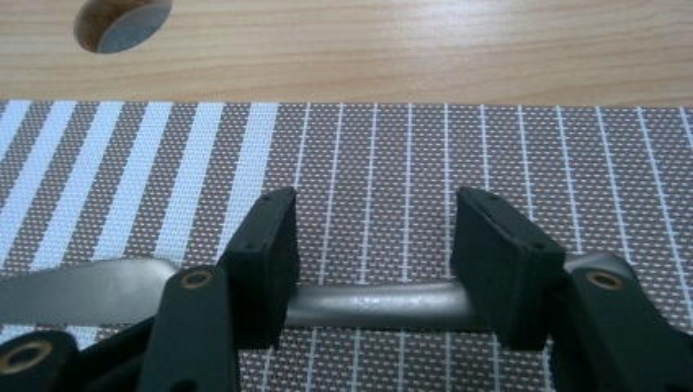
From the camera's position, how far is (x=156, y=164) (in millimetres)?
135

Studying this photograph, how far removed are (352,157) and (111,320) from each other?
0.305 feet

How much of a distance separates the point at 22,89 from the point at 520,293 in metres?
0.21

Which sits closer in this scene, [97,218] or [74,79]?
[97,218]

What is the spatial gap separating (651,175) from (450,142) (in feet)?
0.20

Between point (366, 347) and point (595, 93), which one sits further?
point (595, 93)

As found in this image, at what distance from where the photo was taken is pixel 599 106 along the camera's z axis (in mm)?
121

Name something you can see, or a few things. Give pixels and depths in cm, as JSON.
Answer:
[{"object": "striped placemat", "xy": [149, 172], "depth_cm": 13.3}, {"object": "grey table knife", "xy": [368, 304], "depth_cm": 10.2}]

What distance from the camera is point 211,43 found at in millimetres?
156

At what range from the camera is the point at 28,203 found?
13.5 centimetres

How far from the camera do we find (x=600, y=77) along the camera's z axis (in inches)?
4.95

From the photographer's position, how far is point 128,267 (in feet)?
0.38

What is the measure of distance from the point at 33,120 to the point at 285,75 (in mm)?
111

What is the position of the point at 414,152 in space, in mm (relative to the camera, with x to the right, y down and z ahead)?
(24, -15, 123)

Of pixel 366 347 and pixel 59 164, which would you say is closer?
pixel 366 347

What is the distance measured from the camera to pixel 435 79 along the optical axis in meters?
0.13

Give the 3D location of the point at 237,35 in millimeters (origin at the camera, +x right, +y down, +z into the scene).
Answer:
(-47, -71, 155)

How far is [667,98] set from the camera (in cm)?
12.0
